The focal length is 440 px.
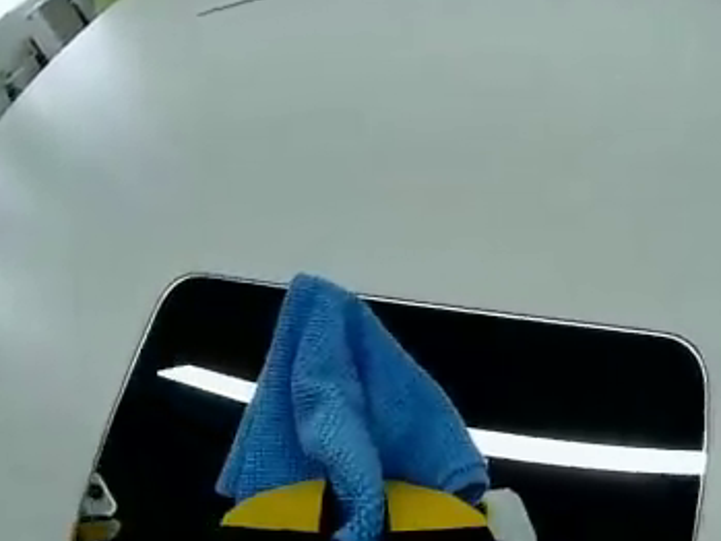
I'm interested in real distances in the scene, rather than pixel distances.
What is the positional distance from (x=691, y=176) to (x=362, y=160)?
0.163 metres

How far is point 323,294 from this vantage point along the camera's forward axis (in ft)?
0.410

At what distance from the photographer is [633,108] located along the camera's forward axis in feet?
0.618

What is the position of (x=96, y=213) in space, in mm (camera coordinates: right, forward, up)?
(-176, 252, 40)

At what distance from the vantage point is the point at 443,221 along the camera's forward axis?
0.583 ft

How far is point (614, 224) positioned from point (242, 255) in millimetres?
163

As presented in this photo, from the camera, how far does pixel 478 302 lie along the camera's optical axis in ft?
0.506

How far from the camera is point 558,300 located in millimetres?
147

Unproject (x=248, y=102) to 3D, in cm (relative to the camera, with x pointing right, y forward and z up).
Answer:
(-7.3, 26.9, 11.3)

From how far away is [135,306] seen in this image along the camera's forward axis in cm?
19.6

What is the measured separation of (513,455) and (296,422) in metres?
0.068

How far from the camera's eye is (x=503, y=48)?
23.8 centimetres

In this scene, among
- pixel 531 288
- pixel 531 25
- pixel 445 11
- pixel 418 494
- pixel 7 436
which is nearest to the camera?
pixel 418 494

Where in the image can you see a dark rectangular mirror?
(585, 387)

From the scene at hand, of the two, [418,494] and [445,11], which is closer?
[418,494]

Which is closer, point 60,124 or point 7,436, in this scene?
point 7,436

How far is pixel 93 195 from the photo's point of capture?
0.871 ft

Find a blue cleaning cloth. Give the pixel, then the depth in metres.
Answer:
(343, 407), 0.101 metres

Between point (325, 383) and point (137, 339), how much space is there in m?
0.125
